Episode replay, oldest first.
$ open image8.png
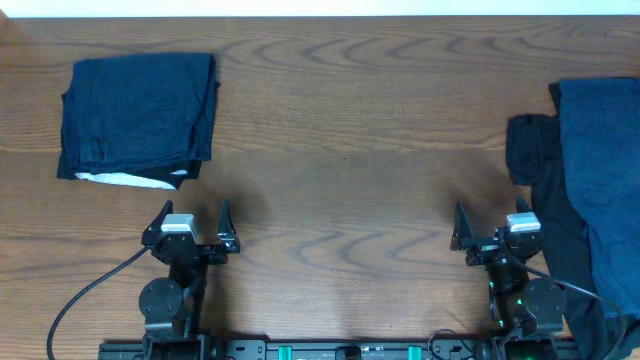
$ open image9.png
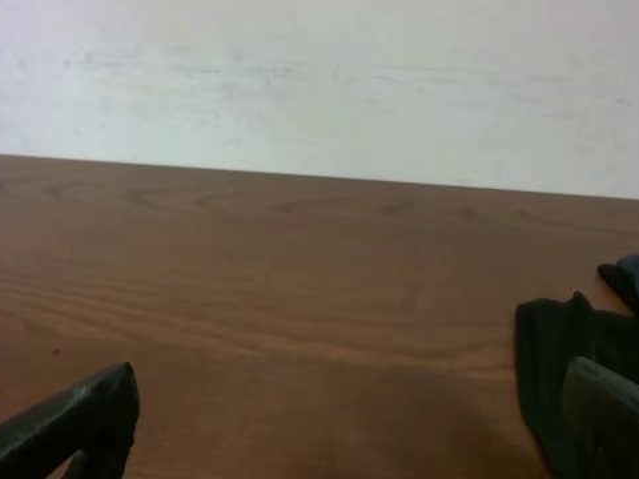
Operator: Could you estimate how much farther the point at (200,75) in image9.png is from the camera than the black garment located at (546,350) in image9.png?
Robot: 9.5 inches
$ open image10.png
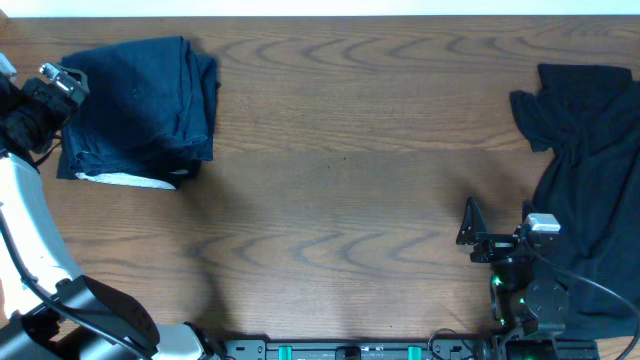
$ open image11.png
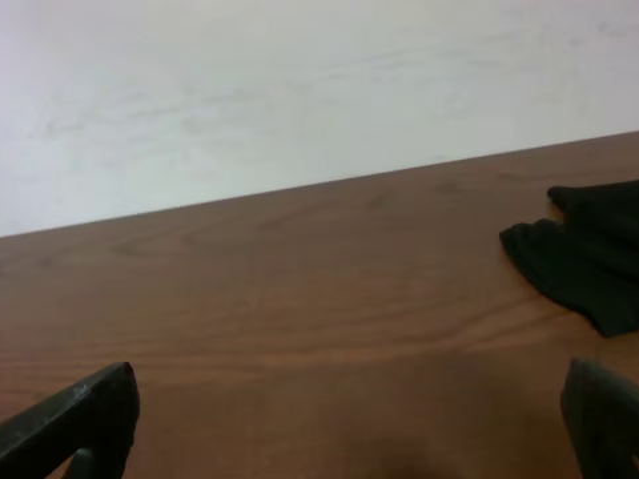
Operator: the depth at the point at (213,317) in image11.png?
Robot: 16.1 inches
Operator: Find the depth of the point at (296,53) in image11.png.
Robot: 21.2 inches
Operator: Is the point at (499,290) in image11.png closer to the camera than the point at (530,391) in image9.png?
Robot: no
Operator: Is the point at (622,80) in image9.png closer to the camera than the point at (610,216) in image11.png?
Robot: no
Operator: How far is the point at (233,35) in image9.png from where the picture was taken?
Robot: 20.8 inches
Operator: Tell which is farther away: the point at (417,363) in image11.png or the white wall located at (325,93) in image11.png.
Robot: the white wall located at (325,93) in image11.png
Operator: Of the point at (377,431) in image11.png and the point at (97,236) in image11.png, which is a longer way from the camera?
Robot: the point at (97,236) in image11.png
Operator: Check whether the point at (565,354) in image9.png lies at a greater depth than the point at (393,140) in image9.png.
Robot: no
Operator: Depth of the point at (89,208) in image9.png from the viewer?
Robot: 20.8 inches
